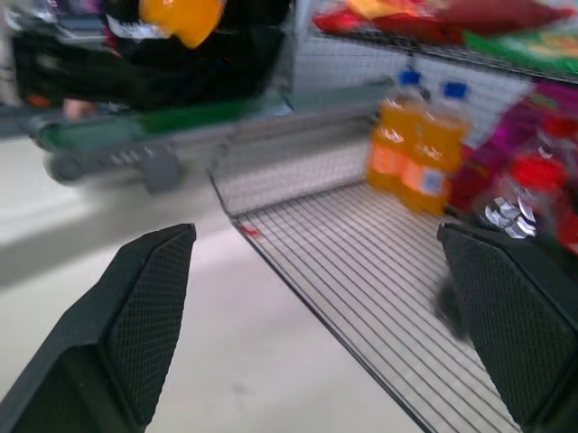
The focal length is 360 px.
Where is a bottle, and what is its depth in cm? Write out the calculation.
Pixel: (394, 134)
Opposite edges: (377, 188), (415, 72)
Apparent size = √((415 − 377)² + (188 − 72)²) = 122 px
True size ≈ 15.4 cm
Distance = focal length × true size / apparent size = 360 × 15.4 / 122 = 45.4 cm
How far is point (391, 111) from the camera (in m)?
0.448
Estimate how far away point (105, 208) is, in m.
0.422
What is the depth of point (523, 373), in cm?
6.7
